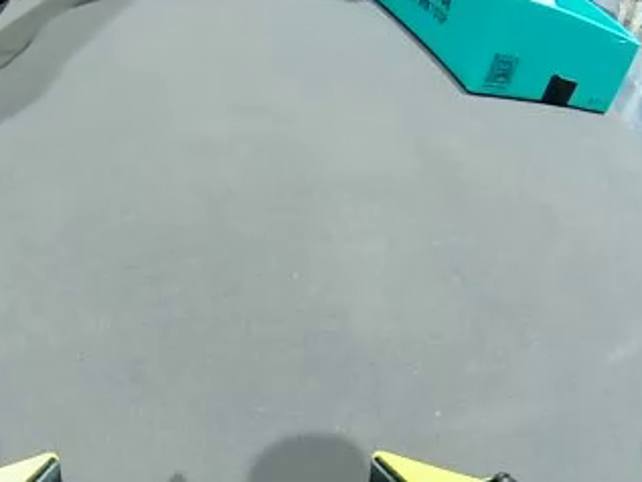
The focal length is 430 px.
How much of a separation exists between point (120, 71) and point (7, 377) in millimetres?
346

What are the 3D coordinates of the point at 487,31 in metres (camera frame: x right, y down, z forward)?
(0.198, -0.235, 0.417)

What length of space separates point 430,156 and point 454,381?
0.208 meters

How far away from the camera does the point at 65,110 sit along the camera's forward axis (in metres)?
0.362

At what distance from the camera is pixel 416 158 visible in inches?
14.86

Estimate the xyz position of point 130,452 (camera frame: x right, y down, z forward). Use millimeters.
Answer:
(-100, 114, 194)

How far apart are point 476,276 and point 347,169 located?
133mm

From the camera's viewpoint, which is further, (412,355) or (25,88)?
(25,88)

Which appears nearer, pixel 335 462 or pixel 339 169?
pixel 335 462

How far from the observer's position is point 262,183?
12.91 inches

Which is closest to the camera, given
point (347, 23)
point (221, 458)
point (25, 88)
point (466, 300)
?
point (221, 458)

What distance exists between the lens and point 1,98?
373 mm

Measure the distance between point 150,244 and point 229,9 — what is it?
42.1 centimetres

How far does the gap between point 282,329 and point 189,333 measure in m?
0.057

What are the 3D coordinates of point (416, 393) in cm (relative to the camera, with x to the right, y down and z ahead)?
(6.1, 8.9, 24.6)

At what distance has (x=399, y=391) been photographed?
9.65 inches

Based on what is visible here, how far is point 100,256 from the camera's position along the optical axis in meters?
0.267

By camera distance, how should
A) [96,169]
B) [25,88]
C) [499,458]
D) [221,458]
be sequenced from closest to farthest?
1. [221,458]
2. [499,458]
3. [96,169]
4. [25,88]

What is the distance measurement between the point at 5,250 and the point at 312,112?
29.3cm

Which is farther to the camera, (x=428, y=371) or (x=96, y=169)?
(x=96, y=169)

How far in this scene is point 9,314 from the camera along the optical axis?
0.227 meters

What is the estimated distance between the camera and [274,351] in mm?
247

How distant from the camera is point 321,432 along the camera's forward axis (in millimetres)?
222
